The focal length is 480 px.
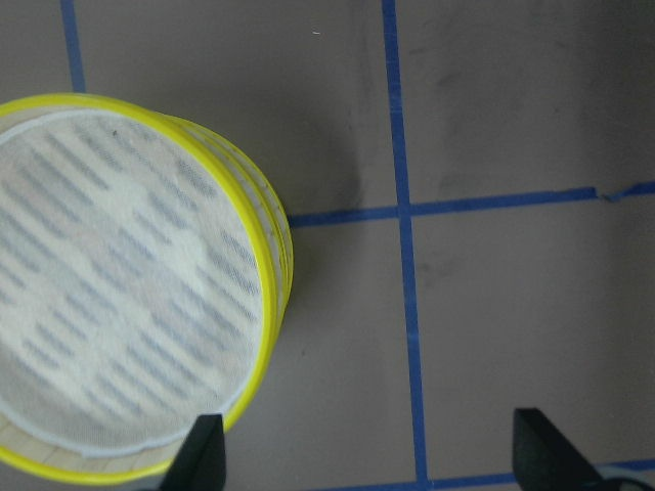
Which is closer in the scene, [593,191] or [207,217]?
[207,217]

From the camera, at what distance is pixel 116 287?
30.0 cm

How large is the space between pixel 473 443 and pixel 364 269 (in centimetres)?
18.1

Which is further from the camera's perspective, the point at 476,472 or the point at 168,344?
the point at 476,472

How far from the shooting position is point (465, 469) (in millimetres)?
414

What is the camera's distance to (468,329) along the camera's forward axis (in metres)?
0.393

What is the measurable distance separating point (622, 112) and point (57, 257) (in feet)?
1.367

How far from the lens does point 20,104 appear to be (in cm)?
26.0

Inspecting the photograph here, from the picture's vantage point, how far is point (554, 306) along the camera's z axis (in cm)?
39.0

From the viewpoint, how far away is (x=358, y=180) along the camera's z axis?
1.222 ft

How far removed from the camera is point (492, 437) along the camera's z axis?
409 millimetres

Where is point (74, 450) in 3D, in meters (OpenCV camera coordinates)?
(-0.157, 0.126, 0.292)

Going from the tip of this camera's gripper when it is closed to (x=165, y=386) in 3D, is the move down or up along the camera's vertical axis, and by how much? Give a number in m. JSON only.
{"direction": "down", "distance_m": 0.031}

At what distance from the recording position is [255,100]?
1.189 ft

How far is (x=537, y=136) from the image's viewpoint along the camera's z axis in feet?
1.206

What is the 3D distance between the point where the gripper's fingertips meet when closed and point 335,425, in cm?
26.4

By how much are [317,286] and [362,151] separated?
4.47 inches

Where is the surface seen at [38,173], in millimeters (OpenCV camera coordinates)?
(-176, -45, 286)

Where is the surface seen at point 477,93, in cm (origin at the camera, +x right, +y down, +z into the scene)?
(11.3, -11.7, 36.2)

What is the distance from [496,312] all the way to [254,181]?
0.225m

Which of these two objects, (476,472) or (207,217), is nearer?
(207,217)

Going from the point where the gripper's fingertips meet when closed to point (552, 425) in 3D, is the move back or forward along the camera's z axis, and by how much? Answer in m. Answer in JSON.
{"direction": "back", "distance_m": 0.029}

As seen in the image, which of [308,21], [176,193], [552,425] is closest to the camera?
[552,425]

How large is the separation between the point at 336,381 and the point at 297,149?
0.193m

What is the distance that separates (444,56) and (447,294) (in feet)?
0.606

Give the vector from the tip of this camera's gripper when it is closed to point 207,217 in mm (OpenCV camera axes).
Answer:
(-86, -76, 130)

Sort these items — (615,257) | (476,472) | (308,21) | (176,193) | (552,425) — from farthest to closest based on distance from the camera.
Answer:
(476,472) > (615,257) > (308,21) > (176,193) > (552,425)
